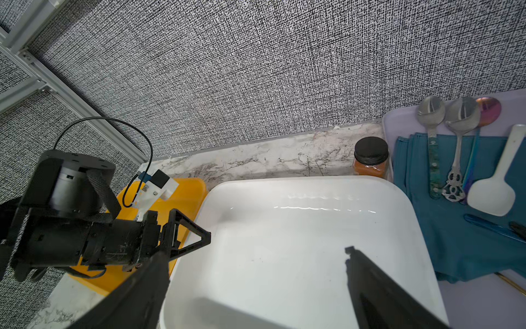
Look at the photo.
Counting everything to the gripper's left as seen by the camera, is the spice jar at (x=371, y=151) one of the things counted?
no
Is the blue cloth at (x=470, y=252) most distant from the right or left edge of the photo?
left
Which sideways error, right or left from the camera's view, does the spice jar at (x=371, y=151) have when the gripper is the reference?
right
